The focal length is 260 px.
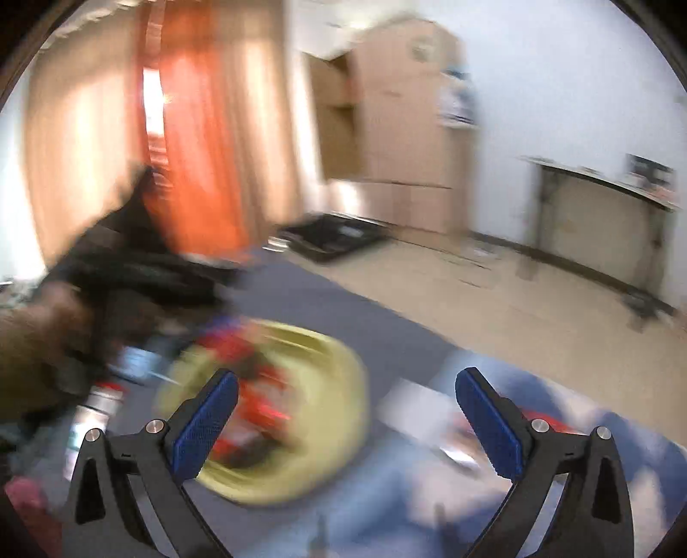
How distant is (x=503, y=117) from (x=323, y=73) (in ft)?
5.040

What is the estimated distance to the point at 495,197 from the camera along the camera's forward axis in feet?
5.486

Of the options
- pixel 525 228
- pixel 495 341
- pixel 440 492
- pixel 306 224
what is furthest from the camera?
pixel 306 224

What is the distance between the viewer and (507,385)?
325 millimetres

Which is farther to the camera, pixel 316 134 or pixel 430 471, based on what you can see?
pixel 316 134

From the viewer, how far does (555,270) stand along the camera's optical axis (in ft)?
4.817

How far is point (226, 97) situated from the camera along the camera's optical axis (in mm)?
1505

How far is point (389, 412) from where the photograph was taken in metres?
0.341

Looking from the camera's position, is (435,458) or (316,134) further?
(316,134)

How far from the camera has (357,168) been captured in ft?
7.187

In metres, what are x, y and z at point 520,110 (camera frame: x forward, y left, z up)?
(1.198, -1.284, 1.302)

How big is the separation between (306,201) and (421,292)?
1.424 m

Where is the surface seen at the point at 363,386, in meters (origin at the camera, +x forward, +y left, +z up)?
(0.393, -0.038, -0.142)

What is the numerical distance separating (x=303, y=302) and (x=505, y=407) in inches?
22.44

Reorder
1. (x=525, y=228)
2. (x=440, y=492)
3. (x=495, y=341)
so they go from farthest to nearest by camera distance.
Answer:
(x=525, y=228)
(x=495, y=341)
(x=440, y=492)

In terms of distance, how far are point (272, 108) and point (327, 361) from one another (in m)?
2.225

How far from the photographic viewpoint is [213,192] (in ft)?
5.819

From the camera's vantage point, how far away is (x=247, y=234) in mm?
2069

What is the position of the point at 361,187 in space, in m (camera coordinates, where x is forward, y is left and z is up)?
(2.108, -0.188, 0.905)

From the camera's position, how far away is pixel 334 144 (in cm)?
207.2

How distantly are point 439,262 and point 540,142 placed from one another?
1.210 metres

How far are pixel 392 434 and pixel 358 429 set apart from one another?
47 mm

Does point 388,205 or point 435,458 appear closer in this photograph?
point 435,458
